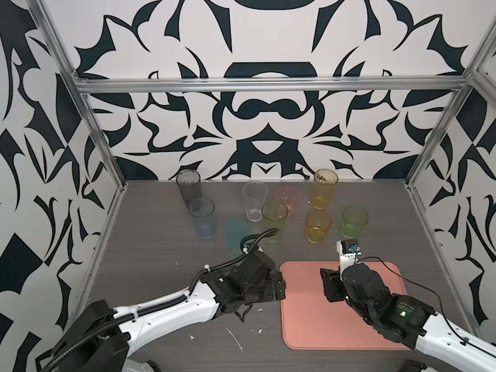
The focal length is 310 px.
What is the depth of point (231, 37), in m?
0.868
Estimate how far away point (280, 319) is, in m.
0.872
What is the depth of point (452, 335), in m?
0.508
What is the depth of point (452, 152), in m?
1.051
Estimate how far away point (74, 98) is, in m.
0.975
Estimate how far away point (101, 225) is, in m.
1.173
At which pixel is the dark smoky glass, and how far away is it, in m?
(189, 181), 1.117 m
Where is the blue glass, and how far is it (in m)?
(204, 214), 0.954 m
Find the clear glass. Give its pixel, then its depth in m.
(255, 193), 1.031 m
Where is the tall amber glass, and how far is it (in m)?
(323, 184), 1.046 m
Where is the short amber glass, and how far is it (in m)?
(315, 231), 1.085 m
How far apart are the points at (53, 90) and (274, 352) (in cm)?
96.9
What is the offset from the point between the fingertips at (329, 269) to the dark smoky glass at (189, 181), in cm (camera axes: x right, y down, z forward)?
-43.4, -26.1, 31.3
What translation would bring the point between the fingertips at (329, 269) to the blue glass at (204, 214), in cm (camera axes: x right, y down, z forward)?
-35.3, -14.4, 15.0
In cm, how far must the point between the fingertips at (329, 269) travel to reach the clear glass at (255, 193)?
36.8
